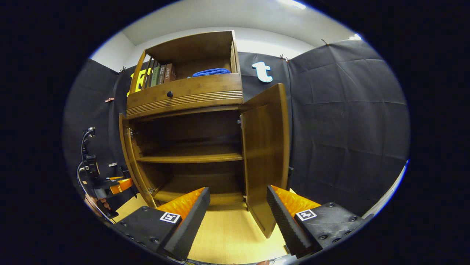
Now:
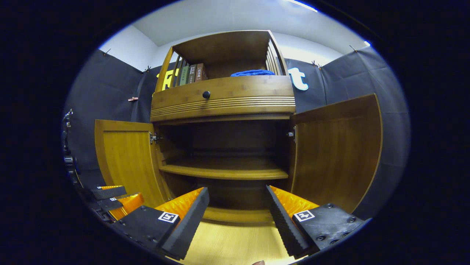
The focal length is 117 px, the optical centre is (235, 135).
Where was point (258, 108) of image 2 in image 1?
[210, 102]
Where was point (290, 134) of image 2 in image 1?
[238, 121]
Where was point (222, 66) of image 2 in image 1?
[189, 64]
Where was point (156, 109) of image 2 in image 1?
[131, 108]
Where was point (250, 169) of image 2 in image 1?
[211, 154]
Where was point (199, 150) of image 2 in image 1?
[171, 142]
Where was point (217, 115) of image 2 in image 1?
[179, 110]
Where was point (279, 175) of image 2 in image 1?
[234, 157]
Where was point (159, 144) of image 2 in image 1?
[135, 138]
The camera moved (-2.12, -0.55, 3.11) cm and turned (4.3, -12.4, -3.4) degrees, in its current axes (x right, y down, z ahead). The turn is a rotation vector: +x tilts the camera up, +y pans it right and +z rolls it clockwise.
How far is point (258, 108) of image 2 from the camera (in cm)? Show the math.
Match in image 1: (210, 102)
Lens distortion: too large to triangulate
Estimated depth ≈ 11.5 cm
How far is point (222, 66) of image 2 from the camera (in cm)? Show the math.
Match in image 1: (189, 64)
Lens distortion: too large to triangulate
Estimated depth ≈ 25.8 cm
